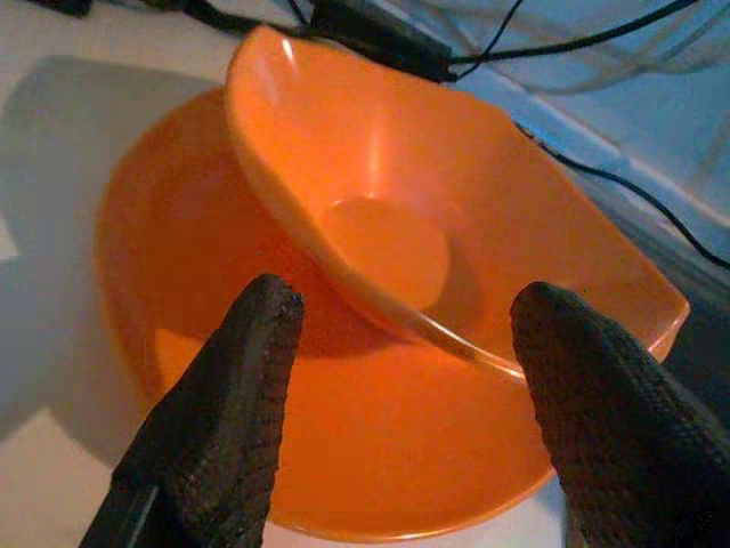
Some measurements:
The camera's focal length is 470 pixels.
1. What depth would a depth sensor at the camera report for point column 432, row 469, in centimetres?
~15.1 centimeters
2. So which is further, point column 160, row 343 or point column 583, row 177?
point column 583, row 177
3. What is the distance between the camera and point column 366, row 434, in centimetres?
~15.1 centimeters
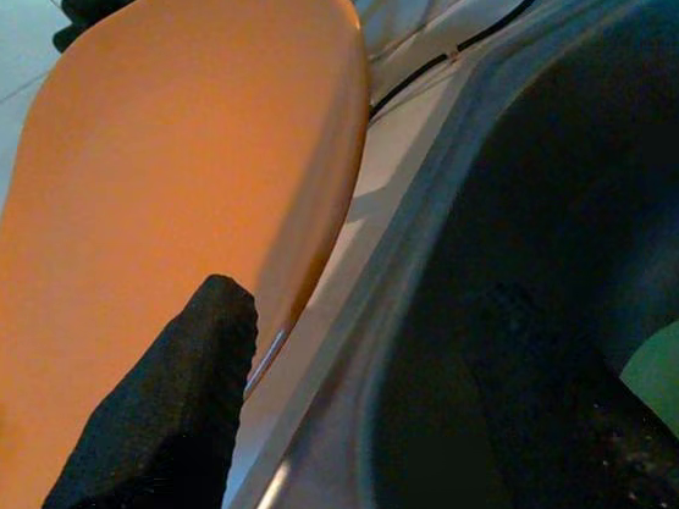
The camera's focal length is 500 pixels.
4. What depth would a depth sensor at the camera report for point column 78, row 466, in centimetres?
~6.1 centimeters
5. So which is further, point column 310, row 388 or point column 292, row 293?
point column 310, row 388
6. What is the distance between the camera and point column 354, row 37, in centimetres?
~13.7 centimeters
